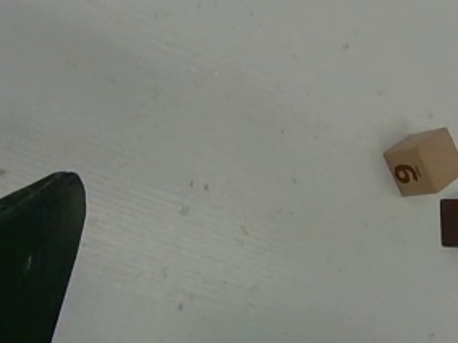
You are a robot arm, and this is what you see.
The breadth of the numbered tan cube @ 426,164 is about 4.0 centimeters.
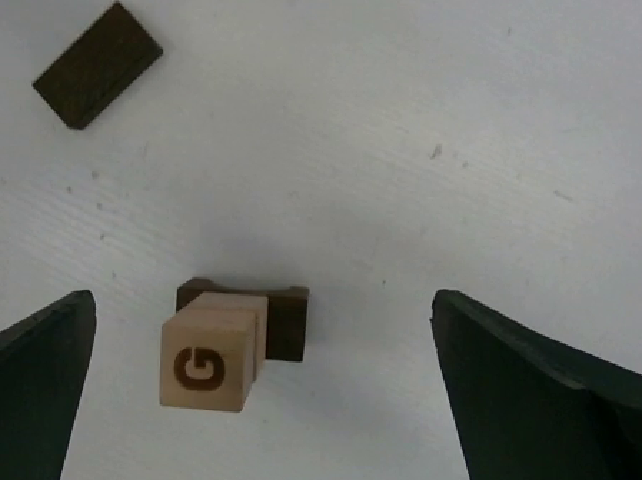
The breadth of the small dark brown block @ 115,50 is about 3.3 centimeters.
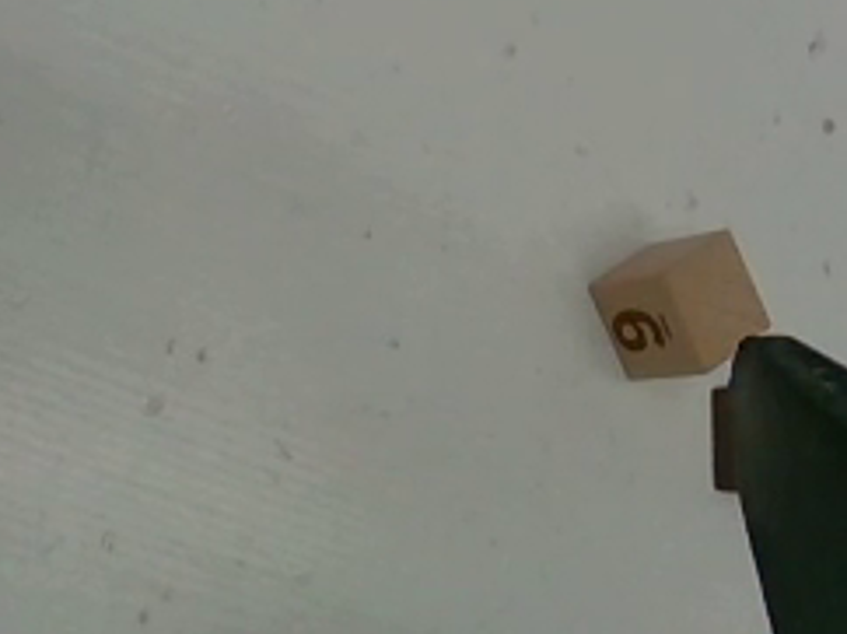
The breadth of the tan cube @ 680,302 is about 4.0 centimeters.
